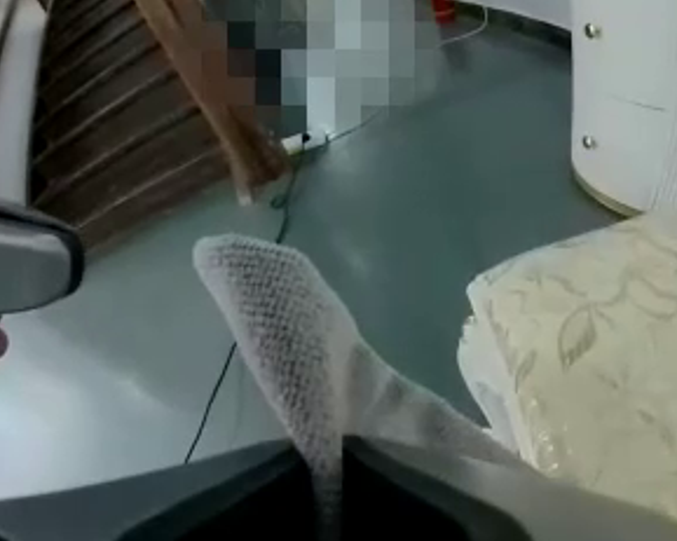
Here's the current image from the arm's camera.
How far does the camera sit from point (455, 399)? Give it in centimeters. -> 56.4 centimeters
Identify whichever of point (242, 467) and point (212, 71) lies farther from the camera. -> Point (212, 71)
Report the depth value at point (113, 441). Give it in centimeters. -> 74.6 centimeters
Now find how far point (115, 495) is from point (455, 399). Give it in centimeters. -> 58.4 centimeters
